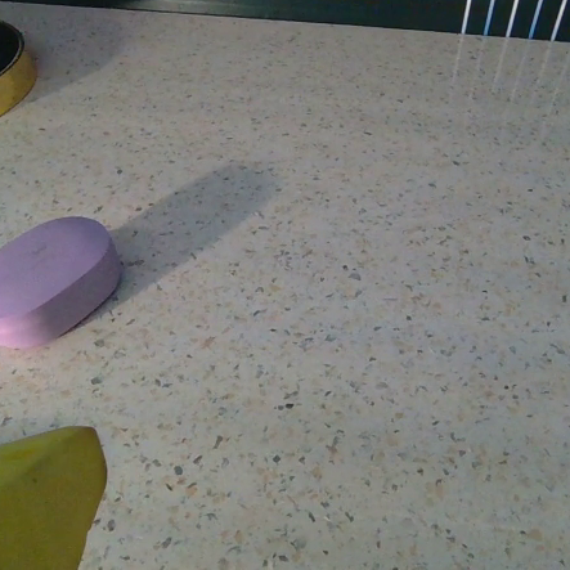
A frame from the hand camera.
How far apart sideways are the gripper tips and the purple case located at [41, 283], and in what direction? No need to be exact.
left: 0.12 meters
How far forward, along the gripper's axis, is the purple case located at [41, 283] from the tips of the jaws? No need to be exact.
~0.10 meters
